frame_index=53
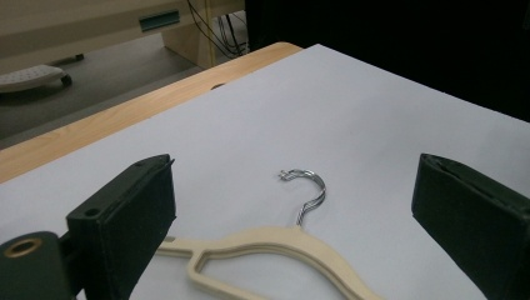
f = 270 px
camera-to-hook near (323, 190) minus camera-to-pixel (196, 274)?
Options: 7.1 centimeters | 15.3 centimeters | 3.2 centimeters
7.1 centimeters
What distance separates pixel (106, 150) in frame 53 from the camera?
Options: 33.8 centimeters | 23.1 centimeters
33.8 centimeters
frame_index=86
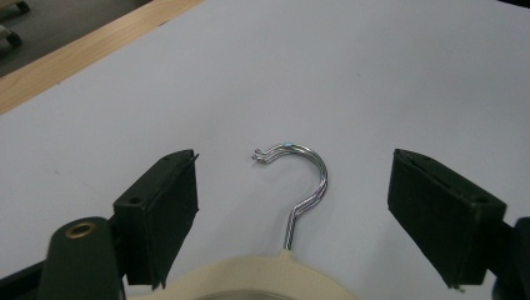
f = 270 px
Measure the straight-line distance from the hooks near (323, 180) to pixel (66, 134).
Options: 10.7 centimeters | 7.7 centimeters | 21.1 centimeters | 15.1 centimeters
21.1 centimeters
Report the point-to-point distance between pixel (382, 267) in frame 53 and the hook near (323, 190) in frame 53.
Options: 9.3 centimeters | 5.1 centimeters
9.3 centimeters
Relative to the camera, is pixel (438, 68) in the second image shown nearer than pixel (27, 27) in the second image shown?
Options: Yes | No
Yes
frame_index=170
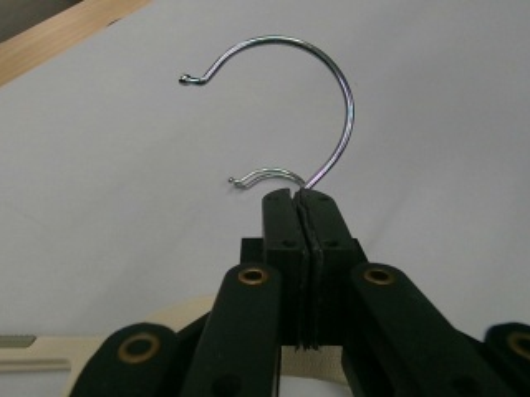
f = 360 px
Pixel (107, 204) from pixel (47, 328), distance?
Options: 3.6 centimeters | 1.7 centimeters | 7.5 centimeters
7.5 centimeters
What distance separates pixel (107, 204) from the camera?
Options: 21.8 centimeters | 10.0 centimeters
21.8 centimeters
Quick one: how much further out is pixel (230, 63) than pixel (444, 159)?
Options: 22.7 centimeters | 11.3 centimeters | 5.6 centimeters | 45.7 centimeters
5.6 centimeters
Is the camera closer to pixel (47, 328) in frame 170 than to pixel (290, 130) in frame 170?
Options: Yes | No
Yes
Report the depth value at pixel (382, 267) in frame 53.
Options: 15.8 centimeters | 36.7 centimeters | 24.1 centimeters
24.1 centimeters
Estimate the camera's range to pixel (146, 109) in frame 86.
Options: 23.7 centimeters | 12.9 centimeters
23.7 centimeters
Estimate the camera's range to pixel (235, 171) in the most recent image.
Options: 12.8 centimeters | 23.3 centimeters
23.3 centimeters
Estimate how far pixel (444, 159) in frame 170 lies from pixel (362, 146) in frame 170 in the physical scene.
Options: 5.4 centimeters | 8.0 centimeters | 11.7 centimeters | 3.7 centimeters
5.4 centimeters
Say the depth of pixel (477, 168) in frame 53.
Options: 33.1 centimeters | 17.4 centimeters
33.1 centimeters
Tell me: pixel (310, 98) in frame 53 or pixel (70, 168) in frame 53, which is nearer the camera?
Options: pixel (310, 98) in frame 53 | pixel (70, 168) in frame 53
pixel (70, 168) in frame 53
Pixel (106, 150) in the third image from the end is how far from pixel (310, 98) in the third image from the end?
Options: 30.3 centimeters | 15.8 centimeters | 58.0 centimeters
30.3 centimeters
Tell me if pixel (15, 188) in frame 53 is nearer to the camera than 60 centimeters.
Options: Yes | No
Yes
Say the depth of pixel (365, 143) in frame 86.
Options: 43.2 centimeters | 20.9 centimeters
20.9 centimeters
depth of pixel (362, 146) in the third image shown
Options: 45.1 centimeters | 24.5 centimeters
24.5 centimeters
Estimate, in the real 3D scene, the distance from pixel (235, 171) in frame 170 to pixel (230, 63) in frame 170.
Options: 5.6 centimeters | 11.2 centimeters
11.2 centimeters
